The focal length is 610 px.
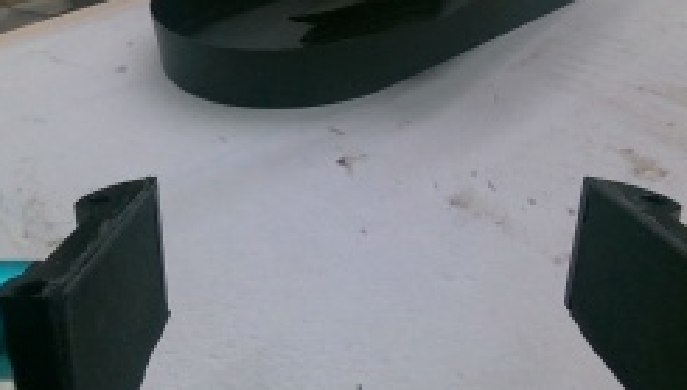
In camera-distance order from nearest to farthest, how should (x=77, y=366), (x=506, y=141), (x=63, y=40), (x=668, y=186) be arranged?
(x=77, y=366)
(x=668, y=186)
(x=506, y=141)
(x=63, y=40)

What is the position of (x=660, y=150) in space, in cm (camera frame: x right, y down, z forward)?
(12.7, -1.8, 25.1)

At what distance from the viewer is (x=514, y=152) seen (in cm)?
25.4

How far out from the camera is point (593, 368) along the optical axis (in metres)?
0.170

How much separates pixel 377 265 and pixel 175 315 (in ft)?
0.222

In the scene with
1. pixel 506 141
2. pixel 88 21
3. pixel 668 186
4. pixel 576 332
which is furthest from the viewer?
pixel 88 21

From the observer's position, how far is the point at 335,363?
0.174 meters

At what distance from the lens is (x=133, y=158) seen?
0.262 metres

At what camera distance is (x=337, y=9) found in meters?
0.292

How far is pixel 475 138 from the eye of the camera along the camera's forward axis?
26.3 centimetres

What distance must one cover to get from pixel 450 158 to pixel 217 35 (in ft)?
0.581

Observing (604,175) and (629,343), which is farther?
(604,175)

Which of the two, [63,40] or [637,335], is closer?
[637,335]

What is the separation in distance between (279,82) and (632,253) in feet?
0.690

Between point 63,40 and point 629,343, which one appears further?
point 63,40

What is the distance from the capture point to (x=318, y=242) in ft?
0.702

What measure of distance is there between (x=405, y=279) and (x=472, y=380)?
0.042m

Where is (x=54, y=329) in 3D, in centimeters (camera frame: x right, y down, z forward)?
(-3.3, 1.5, 6.8)

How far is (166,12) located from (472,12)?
0.167m

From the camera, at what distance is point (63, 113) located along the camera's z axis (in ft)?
0.972

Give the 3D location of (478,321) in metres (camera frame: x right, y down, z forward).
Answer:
(0.040, 0.038, 0.184)

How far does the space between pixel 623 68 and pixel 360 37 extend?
13.4 cm

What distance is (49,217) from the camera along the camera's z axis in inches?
9.09
